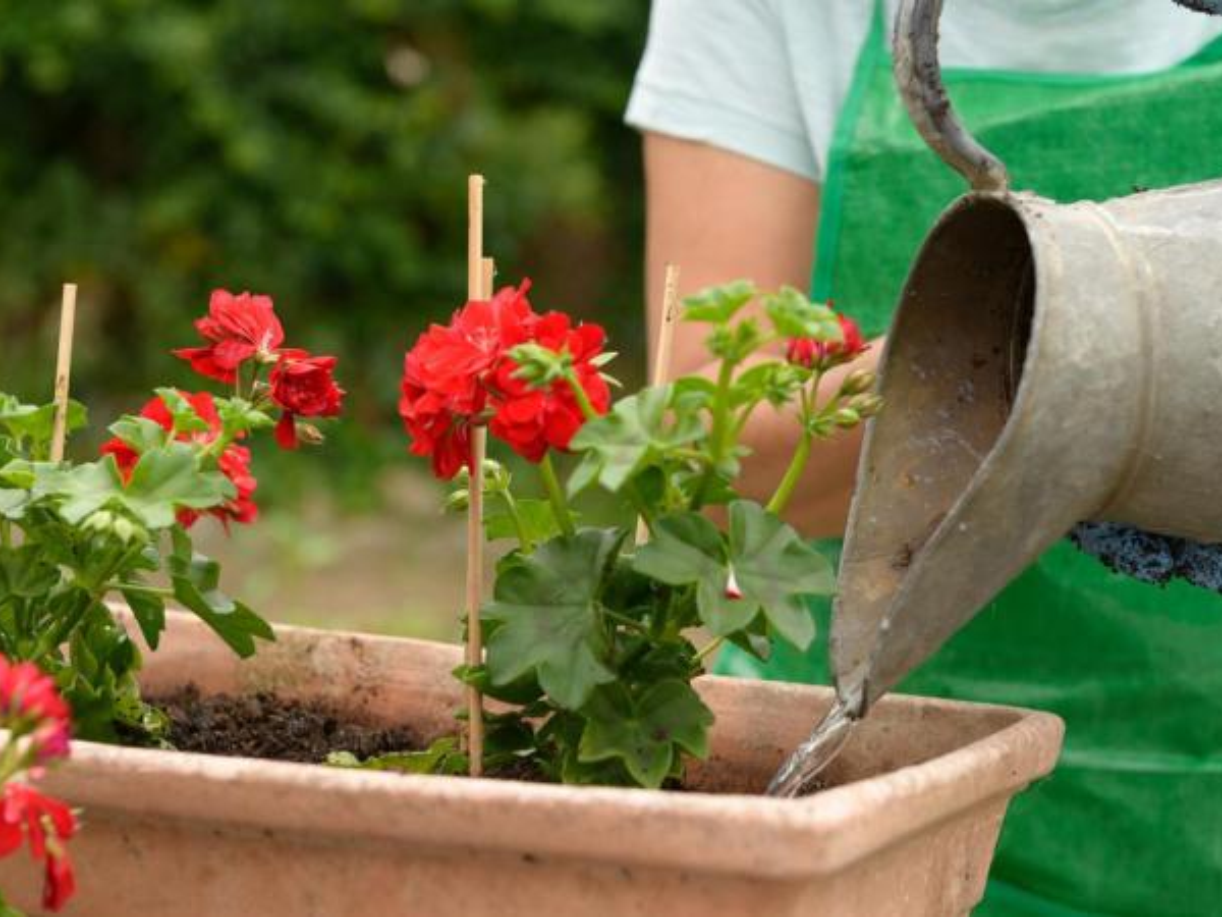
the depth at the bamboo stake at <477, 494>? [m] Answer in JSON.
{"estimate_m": 1.60}
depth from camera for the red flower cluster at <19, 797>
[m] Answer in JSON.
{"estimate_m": 1.37}
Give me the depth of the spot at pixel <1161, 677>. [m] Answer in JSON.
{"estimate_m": 2.11}
